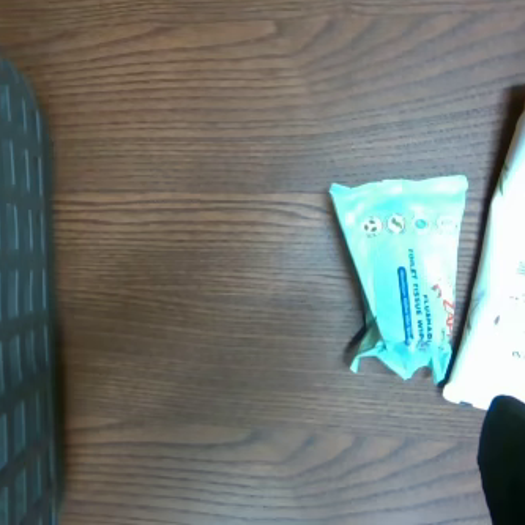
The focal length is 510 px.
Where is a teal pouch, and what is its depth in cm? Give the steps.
Location: (398, 215)
Edge pixels: (398, 179), (411, 374)
Apparent size = √((411 - 398)² + (374 - 179)²) = 195 px
Real size ≈ 12.1 cm
Distance = focal length · real size / apparent size = 510 · 12.1 / 195 = 31.6 cm
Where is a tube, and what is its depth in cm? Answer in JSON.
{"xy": [521, 360], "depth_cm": 30.6}
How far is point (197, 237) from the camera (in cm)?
36.3
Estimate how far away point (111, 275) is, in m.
0.372
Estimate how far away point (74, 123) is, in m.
0.379
